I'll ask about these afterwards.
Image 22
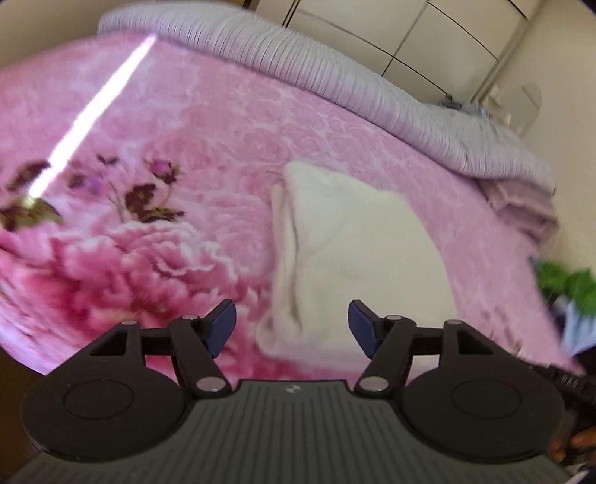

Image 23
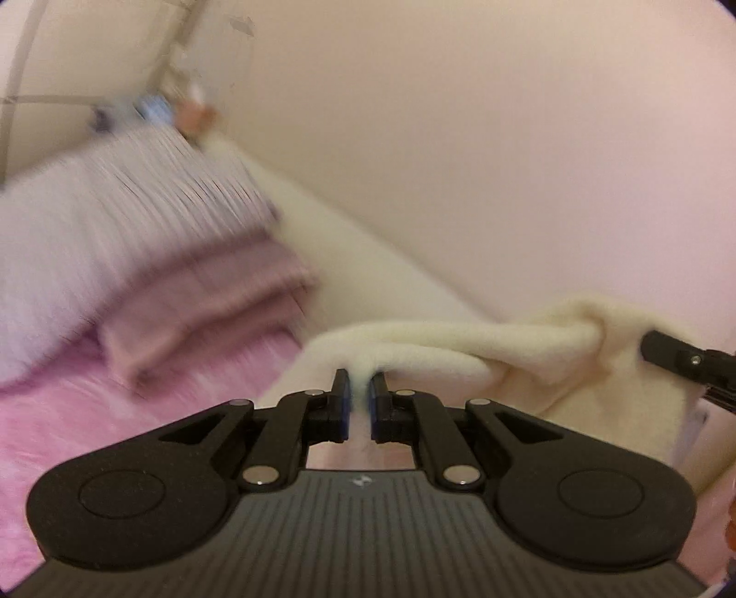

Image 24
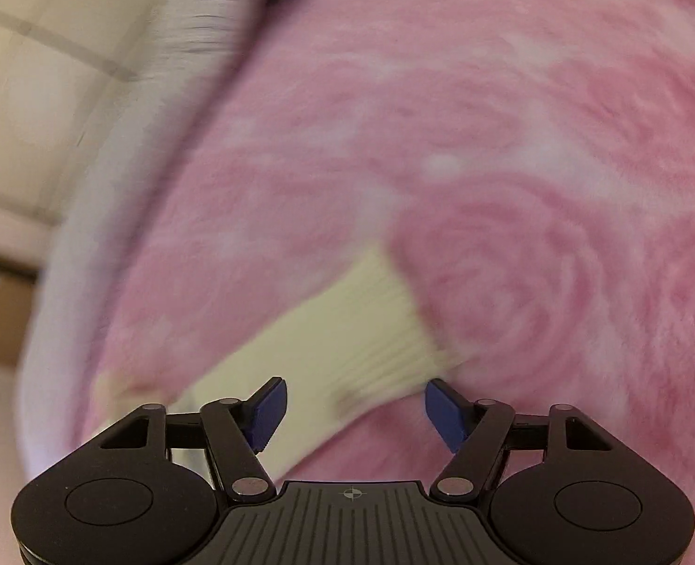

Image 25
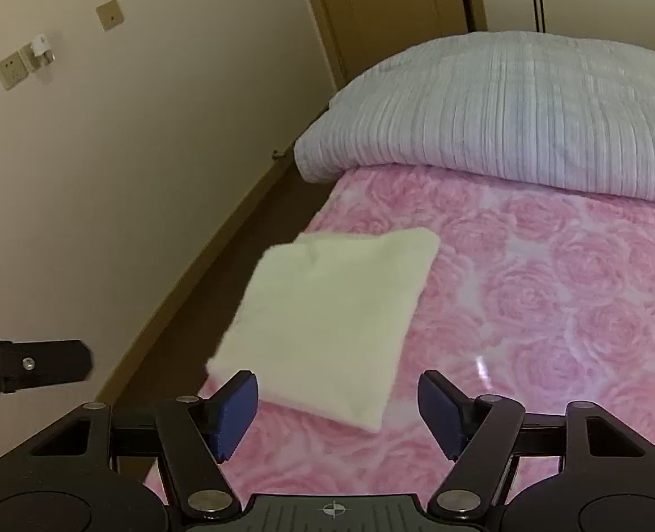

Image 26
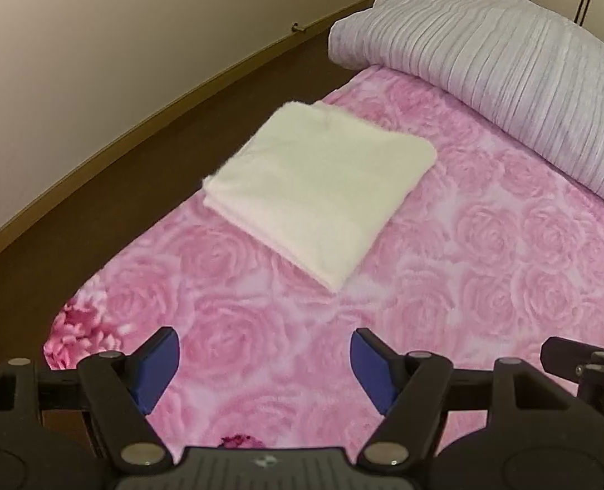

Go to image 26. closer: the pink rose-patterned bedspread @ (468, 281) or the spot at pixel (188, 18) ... the pink rose-patterned bedspread @ (468, 281)
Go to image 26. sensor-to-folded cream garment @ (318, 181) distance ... 59.7 cm
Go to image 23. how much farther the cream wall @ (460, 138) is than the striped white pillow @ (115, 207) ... 28.0 cm
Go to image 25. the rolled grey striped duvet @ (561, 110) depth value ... 64.3 cm
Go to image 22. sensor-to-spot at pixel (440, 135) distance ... 82.3 cm
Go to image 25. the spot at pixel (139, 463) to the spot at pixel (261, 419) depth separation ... 66.0 cm
